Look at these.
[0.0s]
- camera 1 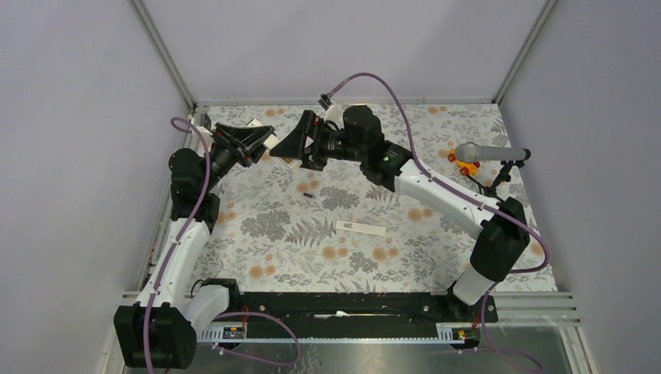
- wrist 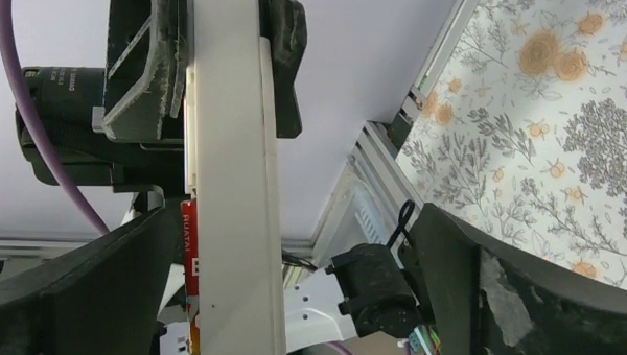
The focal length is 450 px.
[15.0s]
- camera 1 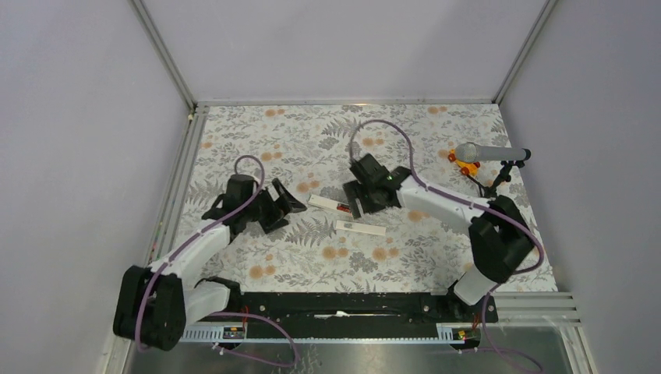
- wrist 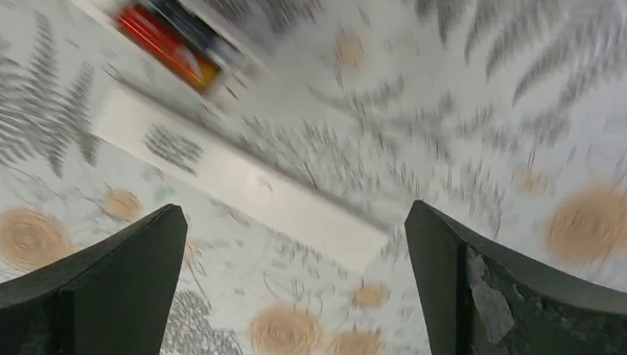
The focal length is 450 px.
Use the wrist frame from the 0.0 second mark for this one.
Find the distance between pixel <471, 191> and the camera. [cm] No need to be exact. 52 centimetres.
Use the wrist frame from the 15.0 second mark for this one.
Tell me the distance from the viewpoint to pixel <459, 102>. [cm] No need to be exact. 21 centimetres.
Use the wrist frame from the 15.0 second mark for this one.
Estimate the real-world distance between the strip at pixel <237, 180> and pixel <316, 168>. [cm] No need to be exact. 4 centimetres.
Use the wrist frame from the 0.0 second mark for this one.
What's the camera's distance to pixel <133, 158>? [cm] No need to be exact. 27 centimetres.
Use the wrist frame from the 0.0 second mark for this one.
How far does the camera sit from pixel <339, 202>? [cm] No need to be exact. 80 centimetres.
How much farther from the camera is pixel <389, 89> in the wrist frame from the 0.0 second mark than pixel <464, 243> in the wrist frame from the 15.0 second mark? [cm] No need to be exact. 60 centimetres.
